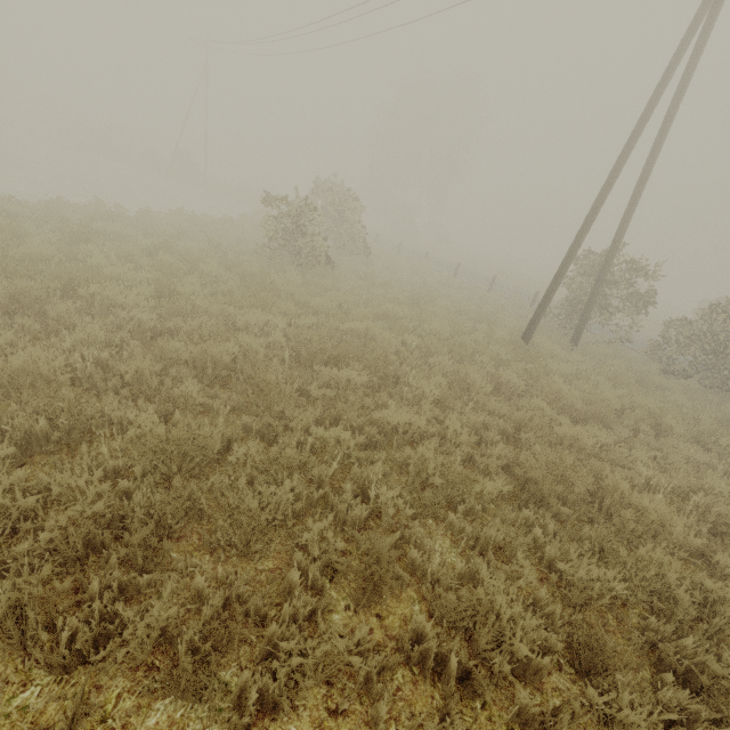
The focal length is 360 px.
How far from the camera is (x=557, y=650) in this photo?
306 centimetres

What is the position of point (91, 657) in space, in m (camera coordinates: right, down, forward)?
(-1.63, 1.75, 2.18)

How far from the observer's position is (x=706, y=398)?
10.6 meters

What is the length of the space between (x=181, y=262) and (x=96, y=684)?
8.94m

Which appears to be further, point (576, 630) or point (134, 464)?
point (134, 464)

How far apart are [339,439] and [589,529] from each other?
3.34 meters

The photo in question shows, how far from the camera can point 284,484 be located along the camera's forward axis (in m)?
3.69

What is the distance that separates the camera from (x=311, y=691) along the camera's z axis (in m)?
2.52

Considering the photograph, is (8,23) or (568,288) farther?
(8,23)

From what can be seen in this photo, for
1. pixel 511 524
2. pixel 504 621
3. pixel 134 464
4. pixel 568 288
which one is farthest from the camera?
pixel 568 288

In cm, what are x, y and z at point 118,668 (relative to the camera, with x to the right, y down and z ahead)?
(-160, 197, 237)

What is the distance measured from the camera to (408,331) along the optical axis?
924cm

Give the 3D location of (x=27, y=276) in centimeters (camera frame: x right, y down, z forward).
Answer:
(-631, -166, 684)

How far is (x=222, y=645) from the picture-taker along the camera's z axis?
2.51m

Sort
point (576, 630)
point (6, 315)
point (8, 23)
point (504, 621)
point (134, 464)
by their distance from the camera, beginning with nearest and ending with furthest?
point (504, 621) → point (576, 630) → point (134, 464) → point (6, 315) → point (8, 23)

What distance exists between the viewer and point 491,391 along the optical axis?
26.1 feet

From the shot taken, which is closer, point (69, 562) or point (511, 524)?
point (69, 562)

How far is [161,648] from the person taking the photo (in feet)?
8.26
